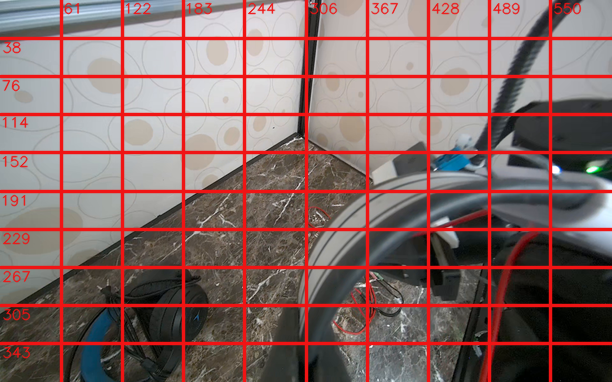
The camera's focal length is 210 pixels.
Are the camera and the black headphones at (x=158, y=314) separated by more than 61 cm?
no
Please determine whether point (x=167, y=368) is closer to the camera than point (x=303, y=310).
no
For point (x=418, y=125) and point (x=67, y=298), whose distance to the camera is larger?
point (x=418, y=125)
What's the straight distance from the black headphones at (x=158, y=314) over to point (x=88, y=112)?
36.0 cm
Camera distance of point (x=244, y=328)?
43.2 cm
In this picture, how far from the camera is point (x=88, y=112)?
38.8 cm
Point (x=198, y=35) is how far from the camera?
45.5 cm
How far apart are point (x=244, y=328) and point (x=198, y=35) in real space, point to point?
57.9 cm
